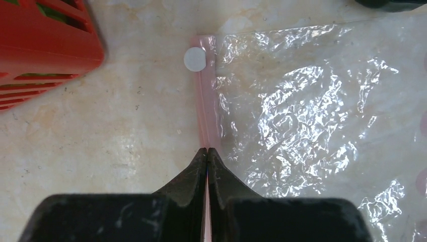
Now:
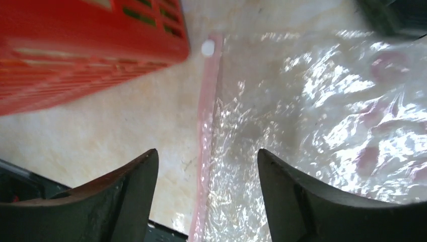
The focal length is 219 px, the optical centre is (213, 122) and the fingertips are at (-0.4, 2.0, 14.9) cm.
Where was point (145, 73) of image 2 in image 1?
[38, 93]
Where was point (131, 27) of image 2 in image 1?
out of view
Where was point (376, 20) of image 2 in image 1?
out of view
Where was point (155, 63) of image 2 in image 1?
[42, 73]
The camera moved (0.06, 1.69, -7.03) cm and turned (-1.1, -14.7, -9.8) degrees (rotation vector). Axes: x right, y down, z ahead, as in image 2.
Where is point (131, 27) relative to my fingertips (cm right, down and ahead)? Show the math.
Match in image 1: out of view, so can't triangulate
Depth ≈ 14.0 cm
Right of the camera = (x − centre x) × depth / focal length = (131 − 213) × 14.0 / 219 = -5.2 cm
Down from the camera = (y − centre y) × depth / focal length = (27 − 122) × 14.0 / 219 = -6.1 cm
From the fingertips = (right, down, depth) − fingertips = (-5.2, -6.1, 14.0) − (-0.4, 2.0, 14.9) = (-4.8, -8.1, -0.9) cm
Is that point where the fingertips would close? no
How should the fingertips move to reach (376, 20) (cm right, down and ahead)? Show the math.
Match in image 1: out of view, so can't triangulate
Depth ≈ 15.7 cm
Right of the camera ≈ 11.9 cm
Down from the camera ≈ -7.4 cm
From the fingertips = (right, down, depth) − fingertips = (11.9, -7.4, 15.7) − (-0.4, 2.0, 14.9) = (12.3, -9.4, 0.8) cm
Is that point where the fingertips would close? no
